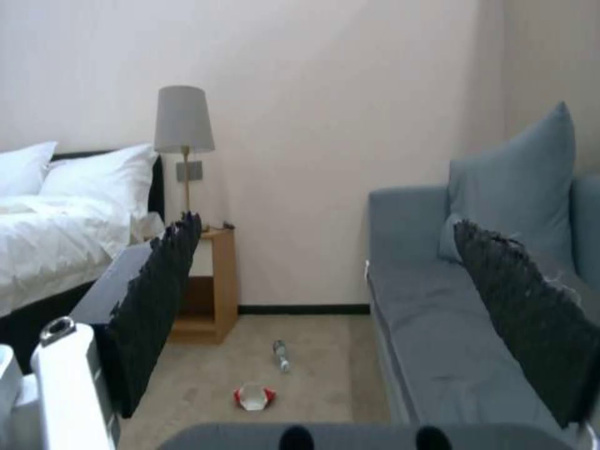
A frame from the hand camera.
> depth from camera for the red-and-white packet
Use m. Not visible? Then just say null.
1.14
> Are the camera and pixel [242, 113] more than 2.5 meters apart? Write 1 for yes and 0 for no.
0
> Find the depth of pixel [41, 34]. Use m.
2.01
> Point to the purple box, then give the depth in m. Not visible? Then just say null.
null
